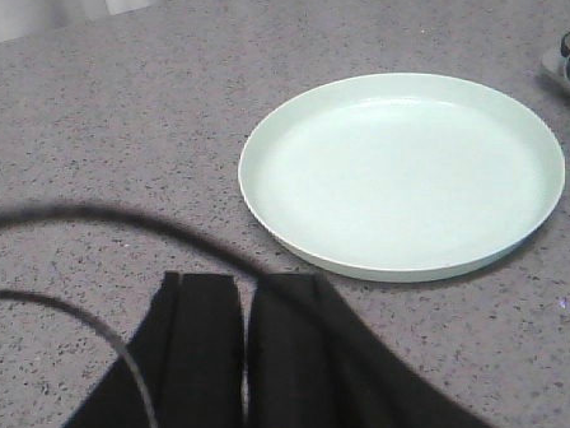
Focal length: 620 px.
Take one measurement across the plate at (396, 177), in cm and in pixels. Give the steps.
Real size ~ 17.7 cm
Opposite edges: (238, 177), (564, 177)
Size in the image = 564 - 238 = 326 px
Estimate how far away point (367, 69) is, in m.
0.485
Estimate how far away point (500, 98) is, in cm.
39.1
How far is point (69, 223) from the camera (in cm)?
39.4
